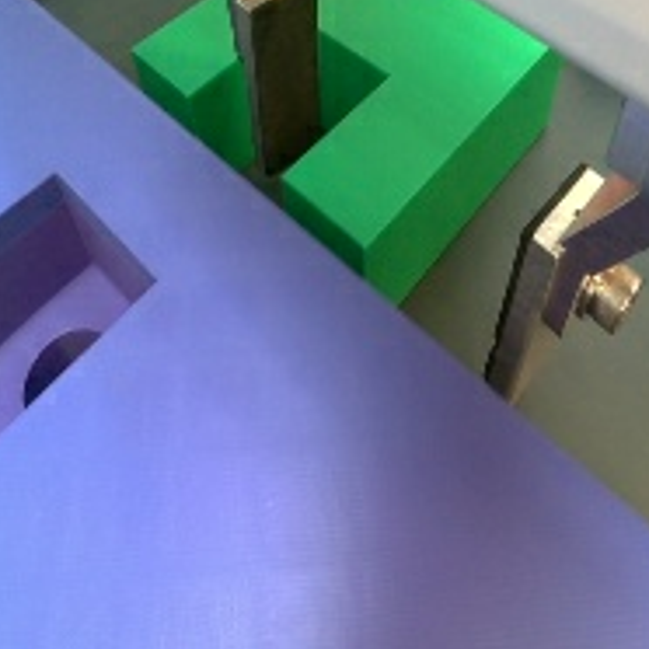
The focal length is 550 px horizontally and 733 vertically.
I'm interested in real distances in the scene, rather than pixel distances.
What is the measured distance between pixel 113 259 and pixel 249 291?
0.04m

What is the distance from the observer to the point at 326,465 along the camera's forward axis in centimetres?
7.9

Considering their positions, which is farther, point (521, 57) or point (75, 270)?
point (521, 57)

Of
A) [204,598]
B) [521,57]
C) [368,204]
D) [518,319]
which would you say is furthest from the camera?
[521,57]

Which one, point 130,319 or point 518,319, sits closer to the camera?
point 130,319

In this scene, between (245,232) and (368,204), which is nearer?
(245,232)

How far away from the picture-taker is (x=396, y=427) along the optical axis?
8.1 cm

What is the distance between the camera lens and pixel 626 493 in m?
0.13

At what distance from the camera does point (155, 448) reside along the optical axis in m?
0.08

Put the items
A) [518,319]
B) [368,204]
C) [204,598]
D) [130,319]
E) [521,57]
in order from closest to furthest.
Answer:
[204,598], [130,319], [518,319], [368,204], [521,57]

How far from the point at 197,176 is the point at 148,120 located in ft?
0.06

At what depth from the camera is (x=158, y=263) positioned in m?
0.10

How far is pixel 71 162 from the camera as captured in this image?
0.11 meters

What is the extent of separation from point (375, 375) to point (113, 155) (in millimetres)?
66

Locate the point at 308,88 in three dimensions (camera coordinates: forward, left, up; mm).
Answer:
(169, 5, 54)

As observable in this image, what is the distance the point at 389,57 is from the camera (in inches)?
6.64

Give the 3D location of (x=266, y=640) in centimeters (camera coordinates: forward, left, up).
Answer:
(6.8, 0.7, -3.0)

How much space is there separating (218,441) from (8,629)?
0.105 ft

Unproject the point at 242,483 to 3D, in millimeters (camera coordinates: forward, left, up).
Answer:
(79, 12, -17)

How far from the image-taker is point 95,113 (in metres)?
0.12

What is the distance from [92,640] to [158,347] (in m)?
0.04

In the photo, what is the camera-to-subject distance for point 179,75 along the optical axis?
170mm

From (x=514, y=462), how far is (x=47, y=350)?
0.317 ft
